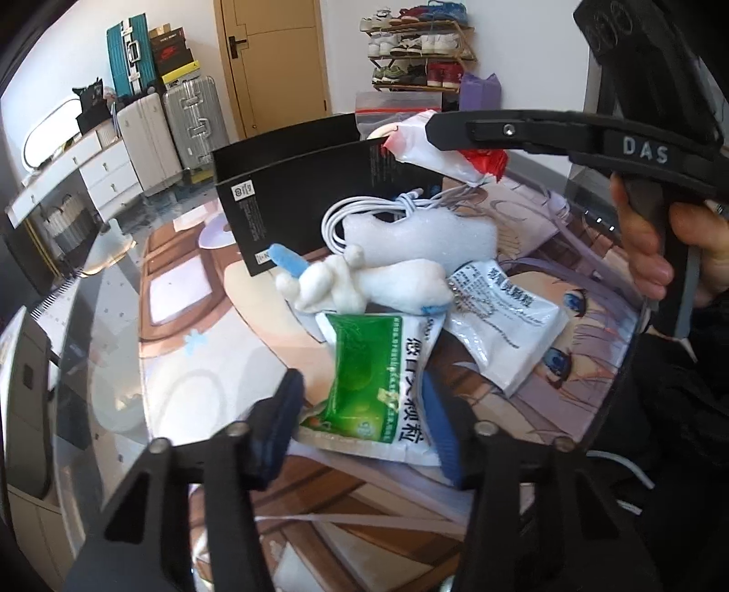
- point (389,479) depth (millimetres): 101
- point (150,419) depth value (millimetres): 118
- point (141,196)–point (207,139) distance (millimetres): 570
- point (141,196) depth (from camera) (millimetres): 1287
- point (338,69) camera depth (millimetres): 1863
